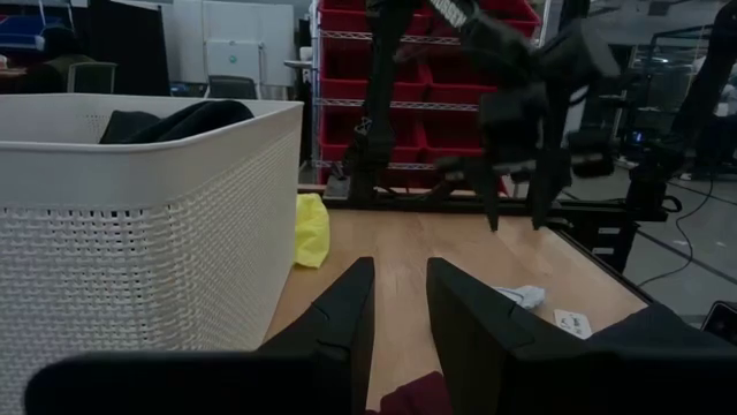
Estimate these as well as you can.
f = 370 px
- What's the depth to the spot at pixel (564, 52) (centimeters)? Tell me briefly.
- 42.6 cm from the camera.
- Checking: how far is the spot at pixel (349, 114) from my camera right now (centimeters)? Tell me briefly.
- Maybe 223.5 cm.
- Which is the closer of the two, the spot at pixel (665, 191) or the spot at pixel (339, 319)? Answer in a sentence.
- That's the spot at pixel (339, 319).
- i need the depth for the spot at pixel (380, 118)
Report lengths in centimeters. Tell me briefly.
- Depth: 71.0 cm.
- Who's farther from the camera here, the spot at pixel (355, 151) or the spot at pixel (542, 208)? Answer in a sentence.
- It would be the spot at pixel (355, 151).
- Next, the distance between the spot at pixel (339, 319) and the spot at pixel (542, 208). Report lengths in centimeters. Tell me briefly.
- Roughly 40.3 cm in a straight line.
